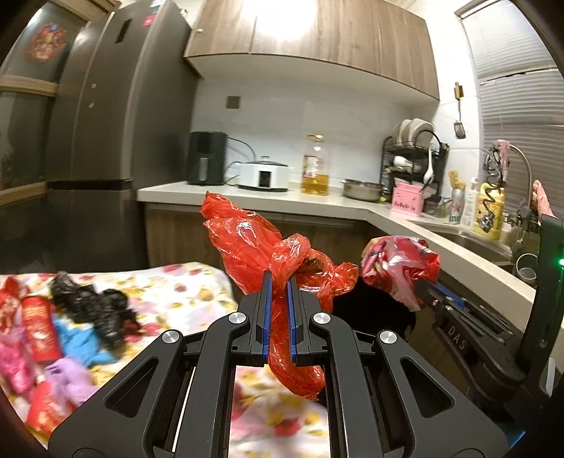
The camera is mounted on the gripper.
**Question:** Is the separation between the point at (336,183) and the camera under 240 centimetres? (yes/no)
**Answer:** Yes.

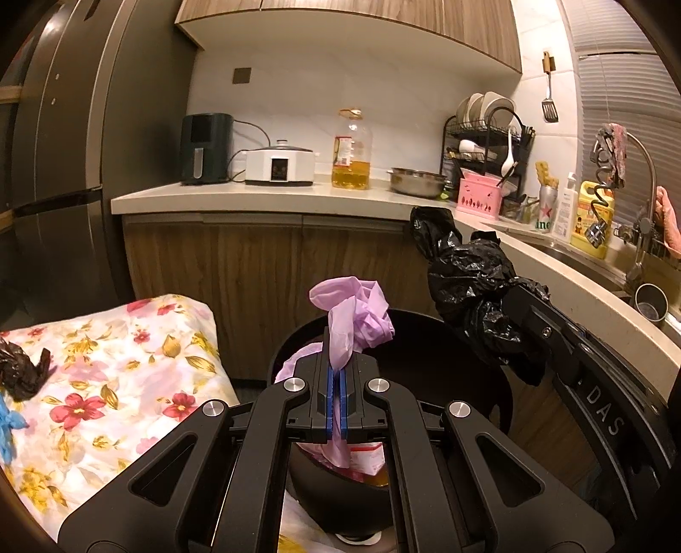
**Question:** Is the separation between the point at (539,204) and the camera under 50 centimetres? (yes/no)
**Answer:** No.

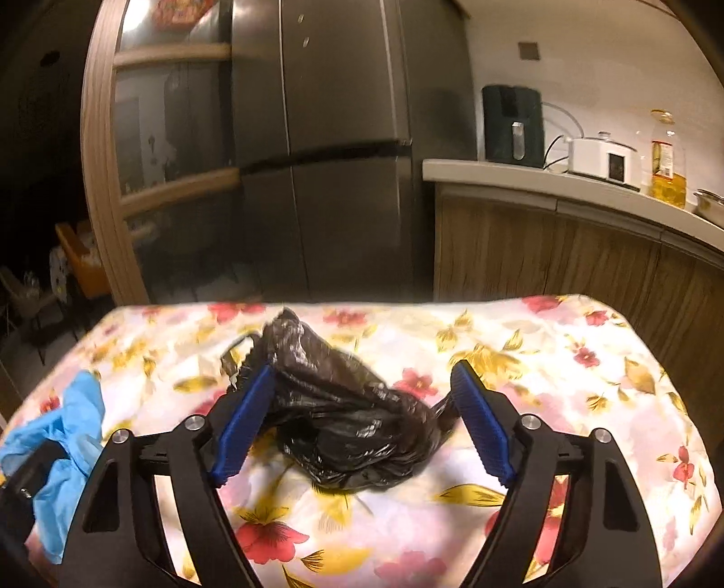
**Question:** Is the separation between the point at (304,65) and the camera under 28 centimetres? (yes/no)
**Answer:** No.

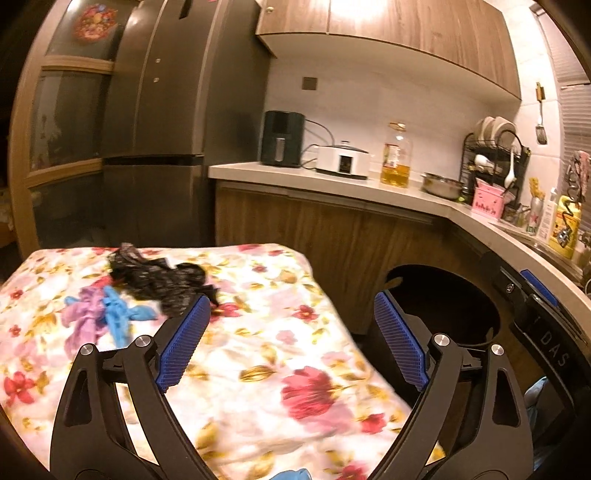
**Question:** Is the separation between the point at (304,402) and the camera under 9 centimetres? (yes/no)
**Answer:** No.

